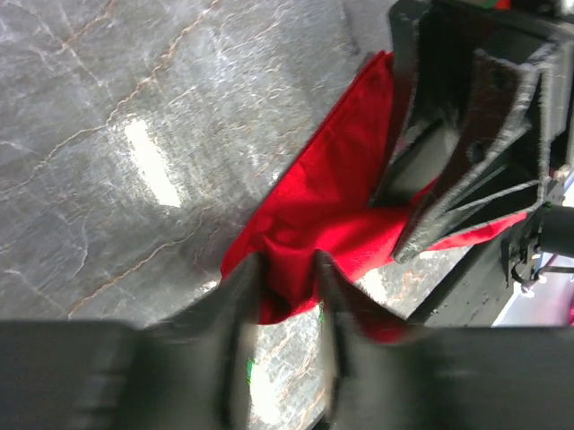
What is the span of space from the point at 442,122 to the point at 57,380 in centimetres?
19.6

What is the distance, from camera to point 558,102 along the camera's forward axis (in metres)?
0.125

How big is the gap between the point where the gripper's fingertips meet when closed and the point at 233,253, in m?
0.027

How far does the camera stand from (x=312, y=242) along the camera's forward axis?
0.155 meters

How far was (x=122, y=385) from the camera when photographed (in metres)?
0.036

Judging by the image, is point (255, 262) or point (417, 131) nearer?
point (255, 262)

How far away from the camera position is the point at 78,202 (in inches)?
4.71

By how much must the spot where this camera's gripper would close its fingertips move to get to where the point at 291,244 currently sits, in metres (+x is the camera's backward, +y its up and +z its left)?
(-0.001, 0.007, -0.001)

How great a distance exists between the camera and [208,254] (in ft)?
0.514

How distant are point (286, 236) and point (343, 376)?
0.087m

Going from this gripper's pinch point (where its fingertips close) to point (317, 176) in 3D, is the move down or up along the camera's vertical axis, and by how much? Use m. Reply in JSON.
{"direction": "up", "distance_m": 0.040}

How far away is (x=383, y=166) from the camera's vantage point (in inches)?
7.57

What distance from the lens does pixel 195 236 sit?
15.1 centimetres

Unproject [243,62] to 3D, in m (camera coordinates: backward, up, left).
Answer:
(-0.150, 0.066, 0.021)

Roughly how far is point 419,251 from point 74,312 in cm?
16.6

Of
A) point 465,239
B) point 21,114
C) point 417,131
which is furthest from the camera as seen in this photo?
point 465,239

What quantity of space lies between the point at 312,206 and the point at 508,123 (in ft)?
0.314

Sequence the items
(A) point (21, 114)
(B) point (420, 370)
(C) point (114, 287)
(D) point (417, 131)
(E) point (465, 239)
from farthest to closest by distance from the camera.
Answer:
1. (E) point (465, 239)
2. (D) point (417, 131)
3. (C) point (114, 287)
4. (A) point (21, 114)
5. (B) point (420, 370)

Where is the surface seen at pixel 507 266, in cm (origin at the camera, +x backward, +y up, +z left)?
(-40.9, -5.9, -25.2)

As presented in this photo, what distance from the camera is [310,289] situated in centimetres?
14.5

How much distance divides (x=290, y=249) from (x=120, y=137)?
0.076 meters

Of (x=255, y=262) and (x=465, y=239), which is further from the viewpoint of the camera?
(x=465, y=239)

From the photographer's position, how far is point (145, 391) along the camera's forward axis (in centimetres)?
4.1

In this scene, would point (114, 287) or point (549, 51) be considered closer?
point (549, 51)

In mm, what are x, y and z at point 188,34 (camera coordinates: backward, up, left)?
(-133, 70, 39)

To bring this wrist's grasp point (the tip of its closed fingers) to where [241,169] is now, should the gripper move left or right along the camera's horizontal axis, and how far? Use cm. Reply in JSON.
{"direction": "left", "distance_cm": 2.1}

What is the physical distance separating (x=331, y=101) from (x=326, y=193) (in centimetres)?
4.9
